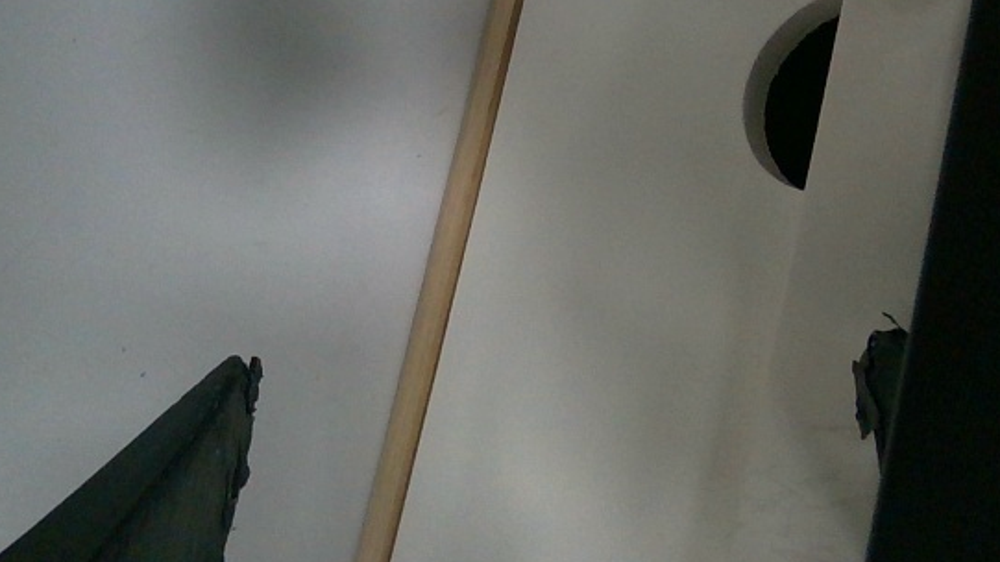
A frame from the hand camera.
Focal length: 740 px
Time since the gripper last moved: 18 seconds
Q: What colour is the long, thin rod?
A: Light brown or tan
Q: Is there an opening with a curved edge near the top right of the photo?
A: Yes, there is a dark opening with a curved edge there.
Q: Would you say the end effector should go up or down, in its camera view, to point directly at the spot at (982, 207)?
A: up
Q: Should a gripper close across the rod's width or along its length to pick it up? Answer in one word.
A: Width
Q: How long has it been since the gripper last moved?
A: It has been 18 seconds since the gripper last moved.
Q: How far across, left or right, is the spot at (982, 207) from the jaws? A rough figure will do.
A: right: 34 millimeters
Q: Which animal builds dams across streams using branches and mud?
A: The beaver builds dams using branches and mud.
